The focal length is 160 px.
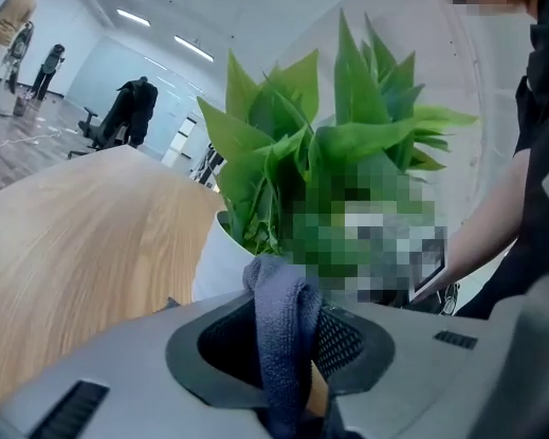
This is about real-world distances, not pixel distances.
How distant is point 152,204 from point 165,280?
206mm

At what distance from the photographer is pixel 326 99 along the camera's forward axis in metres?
3.23

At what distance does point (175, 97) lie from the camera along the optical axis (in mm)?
3618

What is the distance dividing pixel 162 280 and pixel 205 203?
379 millimetres

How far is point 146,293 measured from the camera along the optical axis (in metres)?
0.13

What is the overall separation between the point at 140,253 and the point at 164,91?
580.9cm

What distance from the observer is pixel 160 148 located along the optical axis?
4.06 m

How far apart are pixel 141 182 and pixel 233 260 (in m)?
0.39

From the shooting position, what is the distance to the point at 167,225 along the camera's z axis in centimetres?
26.2

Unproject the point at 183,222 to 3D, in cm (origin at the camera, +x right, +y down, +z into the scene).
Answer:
(-18.9, 0.7, 30.9)

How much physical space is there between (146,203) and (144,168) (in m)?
0.26

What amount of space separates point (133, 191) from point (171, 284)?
0.818ft

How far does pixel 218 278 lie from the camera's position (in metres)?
0.14

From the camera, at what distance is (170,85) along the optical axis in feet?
11.04

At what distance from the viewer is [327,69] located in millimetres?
2414

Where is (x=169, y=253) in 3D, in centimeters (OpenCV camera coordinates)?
(-15.0, 4.9, 20.6)

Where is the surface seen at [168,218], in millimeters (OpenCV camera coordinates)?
(-208, -1, 284)

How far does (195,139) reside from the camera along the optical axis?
5.77 meters
